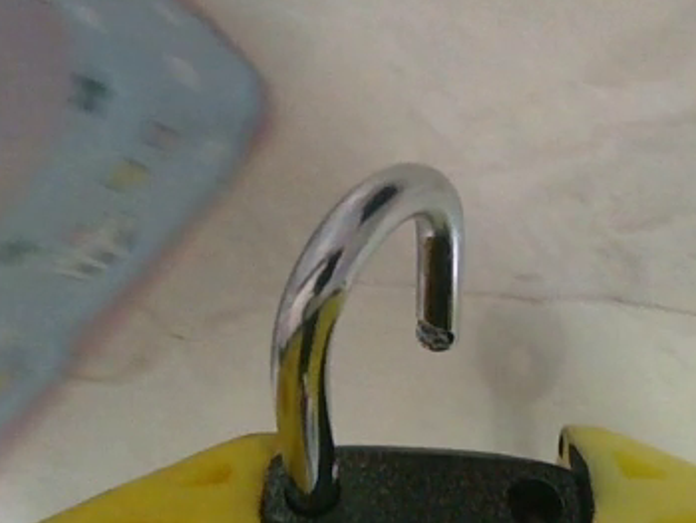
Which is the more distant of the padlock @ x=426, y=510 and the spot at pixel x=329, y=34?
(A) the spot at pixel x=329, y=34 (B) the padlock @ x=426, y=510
A
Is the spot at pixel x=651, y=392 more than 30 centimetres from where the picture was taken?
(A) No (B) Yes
A
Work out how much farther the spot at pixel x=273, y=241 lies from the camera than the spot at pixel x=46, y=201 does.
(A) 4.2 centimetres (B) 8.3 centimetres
A
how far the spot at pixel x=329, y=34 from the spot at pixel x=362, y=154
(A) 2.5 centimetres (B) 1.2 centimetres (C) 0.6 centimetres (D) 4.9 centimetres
A
